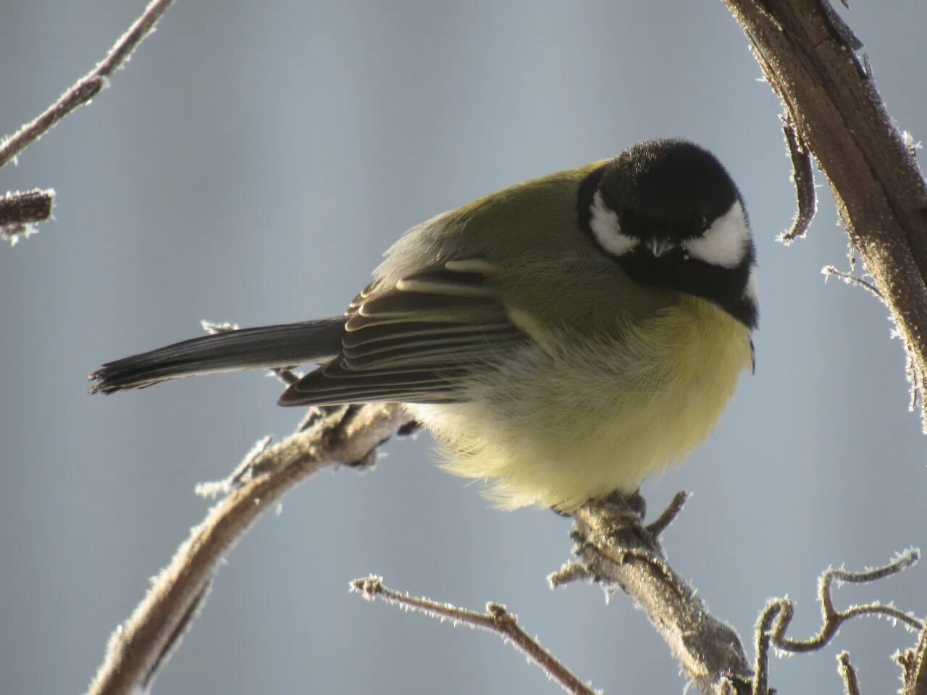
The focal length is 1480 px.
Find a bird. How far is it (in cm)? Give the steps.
Pixel: (539, 328)
Opposite edges: (93, 388), (752, 287)
Apparent span = sqrt((752 - 93)**2 + (388 - 287)**2) = 667 px
Actual span ~ 12.2 cm
Depth = focal length * actual span / apparent span = 1480 * 12.2 / 667 = 27.1 cm
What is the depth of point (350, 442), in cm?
23.9
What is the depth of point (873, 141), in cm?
17.1
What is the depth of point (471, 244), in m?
0.281
